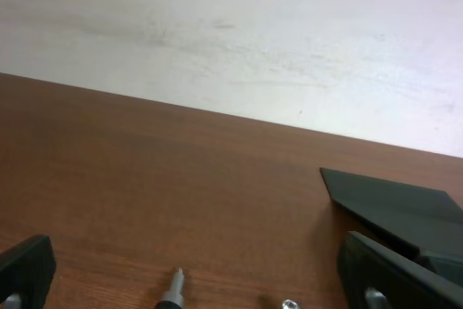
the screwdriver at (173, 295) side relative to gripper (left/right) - Left.
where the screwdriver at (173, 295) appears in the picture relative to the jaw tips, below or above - Below.
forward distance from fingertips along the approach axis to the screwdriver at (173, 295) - 9.3 centimeters.
